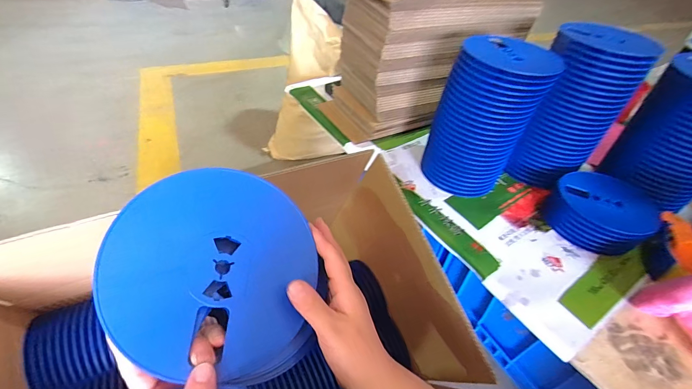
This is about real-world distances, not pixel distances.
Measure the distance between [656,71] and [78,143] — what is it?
1.934m

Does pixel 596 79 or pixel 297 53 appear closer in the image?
pixel 596 79

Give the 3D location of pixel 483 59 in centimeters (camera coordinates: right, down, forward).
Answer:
(24.1, -23.6, 59.0)

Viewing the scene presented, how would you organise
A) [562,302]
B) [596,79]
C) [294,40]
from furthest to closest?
[294,40]
[596,79]
[562,302]

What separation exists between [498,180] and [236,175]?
2.212 ft

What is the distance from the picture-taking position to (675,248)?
0.648 m

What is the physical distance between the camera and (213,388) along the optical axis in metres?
0.253

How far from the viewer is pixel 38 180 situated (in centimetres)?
124.1

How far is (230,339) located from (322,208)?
23.46 inches

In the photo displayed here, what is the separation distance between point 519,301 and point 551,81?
1.287 ft

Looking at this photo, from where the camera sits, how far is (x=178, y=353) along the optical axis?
0.257 meters

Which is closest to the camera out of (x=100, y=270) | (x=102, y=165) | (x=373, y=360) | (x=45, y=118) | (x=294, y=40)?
(x=100, y=270)

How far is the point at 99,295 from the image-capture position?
0.239 meters

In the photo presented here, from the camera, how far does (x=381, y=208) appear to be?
66.8cm

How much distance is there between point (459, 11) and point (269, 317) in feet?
2.444

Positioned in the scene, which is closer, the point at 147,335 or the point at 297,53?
the point at 147,335

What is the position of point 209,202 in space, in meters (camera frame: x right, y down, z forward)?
(-0.118, 0.007, 0.292)

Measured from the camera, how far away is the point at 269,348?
28.8cm

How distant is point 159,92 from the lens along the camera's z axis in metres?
1.742

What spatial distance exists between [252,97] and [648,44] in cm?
183.4

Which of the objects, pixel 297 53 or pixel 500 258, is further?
pixel 297 53

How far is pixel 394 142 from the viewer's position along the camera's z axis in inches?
37.18

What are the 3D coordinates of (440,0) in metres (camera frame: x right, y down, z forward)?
(0.198, -0.408, 0.707)
